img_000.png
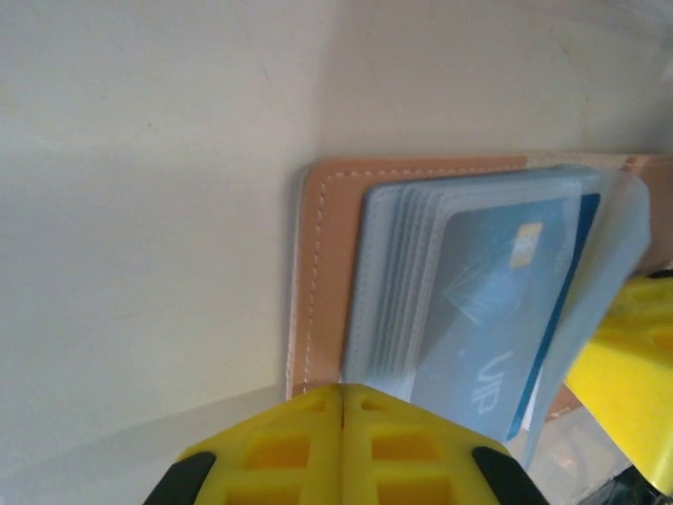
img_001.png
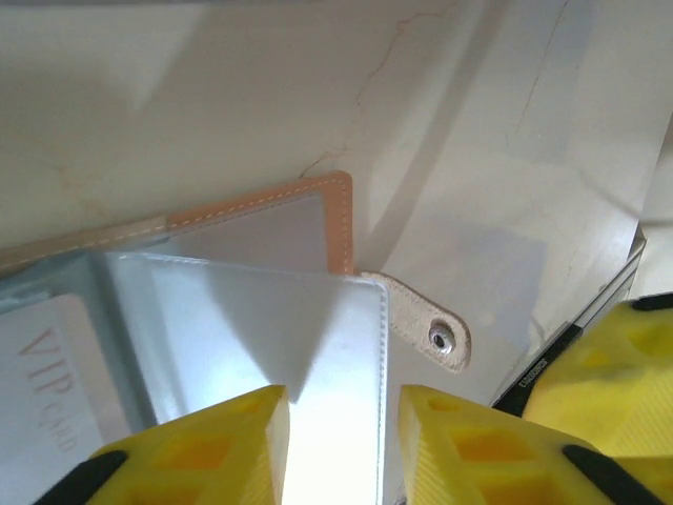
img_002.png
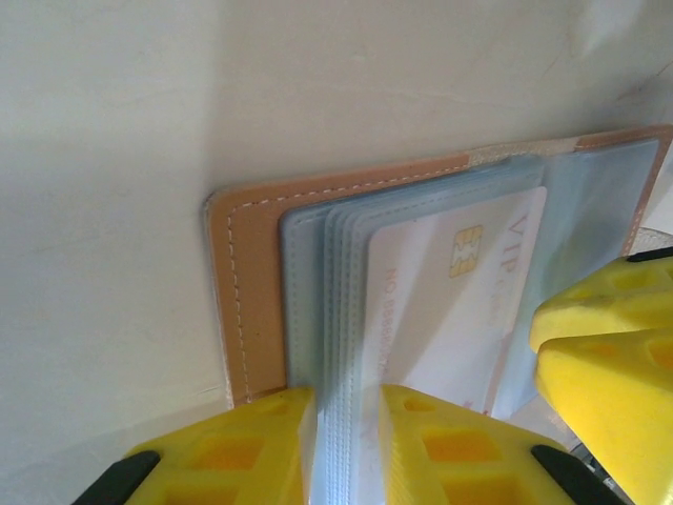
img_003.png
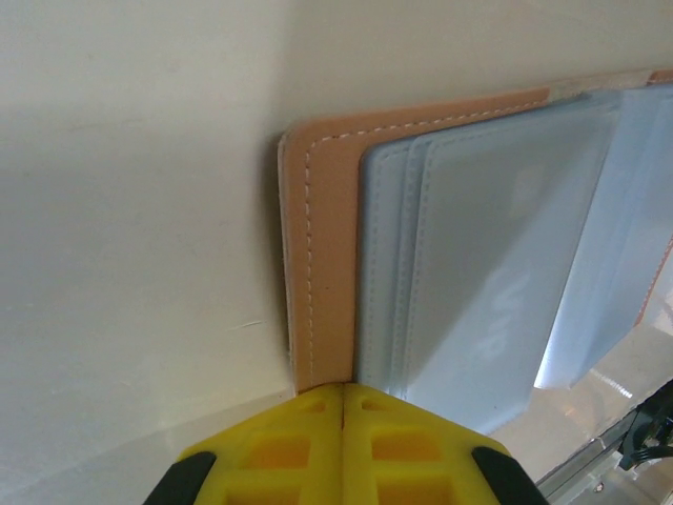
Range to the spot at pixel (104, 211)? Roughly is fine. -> 5cm
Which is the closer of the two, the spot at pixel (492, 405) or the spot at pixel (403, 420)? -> the spot at pixel (403, 420)
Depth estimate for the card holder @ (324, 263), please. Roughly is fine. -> 7cm
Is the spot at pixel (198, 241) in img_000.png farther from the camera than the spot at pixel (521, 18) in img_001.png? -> no
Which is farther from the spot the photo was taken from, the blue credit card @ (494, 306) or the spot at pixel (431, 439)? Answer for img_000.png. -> the blue credit card @ (494, 306)
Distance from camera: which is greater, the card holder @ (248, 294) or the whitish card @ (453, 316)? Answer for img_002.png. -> the whitish card
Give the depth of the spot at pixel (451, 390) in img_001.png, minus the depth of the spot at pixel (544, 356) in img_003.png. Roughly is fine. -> 13cm
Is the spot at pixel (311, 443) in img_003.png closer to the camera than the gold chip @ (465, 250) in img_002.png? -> yes
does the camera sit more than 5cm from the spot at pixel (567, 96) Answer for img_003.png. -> yes
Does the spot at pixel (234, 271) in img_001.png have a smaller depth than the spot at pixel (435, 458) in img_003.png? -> no
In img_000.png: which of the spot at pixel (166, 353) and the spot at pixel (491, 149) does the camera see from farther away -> the spot at pixel (491, 149)
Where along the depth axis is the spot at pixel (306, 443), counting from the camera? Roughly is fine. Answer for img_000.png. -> 7cm
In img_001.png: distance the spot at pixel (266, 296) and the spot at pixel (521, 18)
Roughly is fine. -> 17cm
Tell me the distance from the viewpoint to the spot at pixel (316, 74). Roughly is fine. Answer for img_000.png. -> 7cm
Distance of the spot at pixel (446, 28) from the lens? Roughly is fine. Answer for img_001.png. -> 15cm
